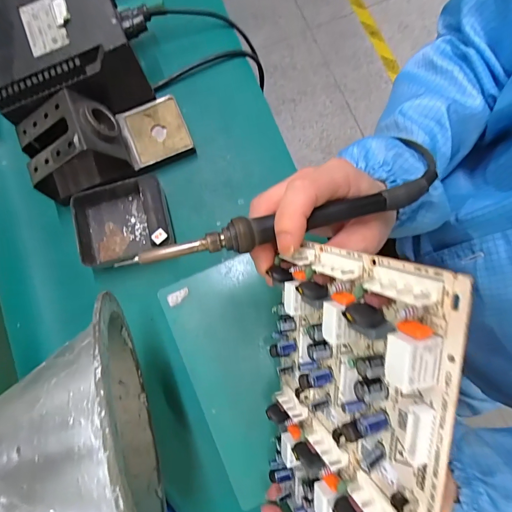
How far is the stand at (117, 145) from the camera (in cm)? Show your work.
Endpoints: (27, 164), (177, 102)
Actual span ≈ 16.5 cm
Apparent span = √((177 - 27)² + (164 - 102)²) = 162 px
Focal length ≈ 330 px
Distance from the camera = focal length × actual span / apparent span = 330 × 16.5 / 162 = 33.6 cm
